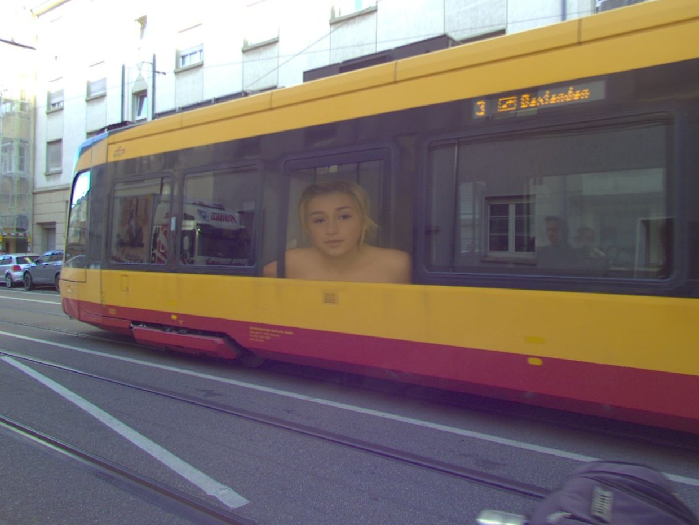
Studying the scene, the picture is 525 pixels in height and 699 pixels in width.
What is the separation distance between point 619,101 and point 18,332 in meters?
10.3

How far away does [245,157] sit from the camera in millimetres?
6505

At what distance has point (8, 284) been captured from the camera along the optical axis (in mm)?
23807

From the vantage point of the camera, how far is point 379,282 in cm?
531

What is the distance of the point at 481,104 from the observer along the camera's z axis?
15.6ft

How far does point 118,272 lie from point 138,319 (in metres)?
0.78

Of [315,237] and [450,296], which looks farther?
[315,237]

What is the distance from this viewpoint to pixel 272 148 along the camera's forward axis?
6.30 m

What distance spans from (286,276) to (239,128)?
1.89 metres

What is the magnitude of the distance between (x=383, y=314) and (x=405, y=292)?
0.31 m

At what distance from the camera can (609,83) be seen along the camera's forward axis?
166 inches

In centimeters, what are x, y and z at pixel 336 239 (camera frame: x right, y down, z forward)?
(-14, -23, 584)

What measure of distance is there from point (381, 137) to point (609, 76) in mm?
2011

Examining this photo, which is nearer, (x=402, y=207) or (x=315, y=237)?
(x=315, y=237)

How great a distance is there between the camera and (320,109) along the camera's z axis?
582cm

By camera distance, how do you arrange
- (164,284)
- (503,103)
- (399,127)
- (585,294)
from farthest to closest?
(164,284) → (399,127) → (503,103) → (585,294)

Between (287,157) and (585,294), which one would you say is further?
(287,157)

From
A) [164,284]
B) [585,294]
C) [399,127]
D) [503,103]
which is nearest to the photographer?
[585,294]

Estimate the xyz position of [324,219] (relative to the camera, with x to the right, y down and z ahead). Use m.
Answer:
(-0.27, -0.44, 5.90)

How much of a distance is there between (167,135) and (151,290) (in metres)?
2.05

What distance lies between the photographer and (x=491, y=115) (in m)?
4.66

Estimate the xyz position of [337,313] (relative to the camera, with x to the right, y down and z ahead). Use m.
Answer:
(-0.12, 0.49, 5.64)

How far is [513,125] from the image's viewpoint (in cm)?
457
